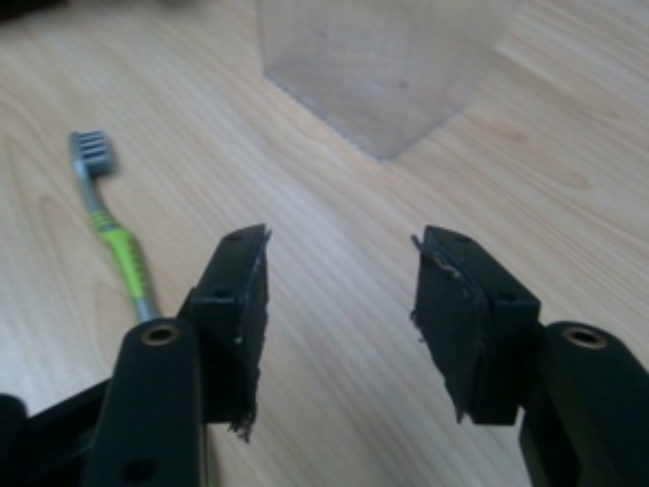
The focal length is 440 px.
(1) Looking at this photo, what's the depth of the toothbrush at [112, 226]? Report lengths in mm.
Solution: 189 millimeters.
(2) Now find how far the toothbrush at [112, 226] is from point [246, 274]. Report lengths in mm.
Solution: 134 millimeters.
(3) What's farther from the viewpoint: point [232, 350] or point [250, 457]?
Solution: Point [250, 457].
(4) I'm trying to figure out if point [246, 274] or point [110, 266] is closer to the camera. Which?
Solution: Point [246, 274].
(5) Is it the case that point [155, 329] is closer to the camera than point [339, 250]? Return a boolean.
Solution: True
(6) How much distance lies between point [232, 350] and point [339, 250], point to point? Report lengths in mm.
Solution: 132 millimeters.
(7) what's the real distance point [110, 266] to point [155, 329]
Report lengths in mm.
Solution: 136 millimeters.
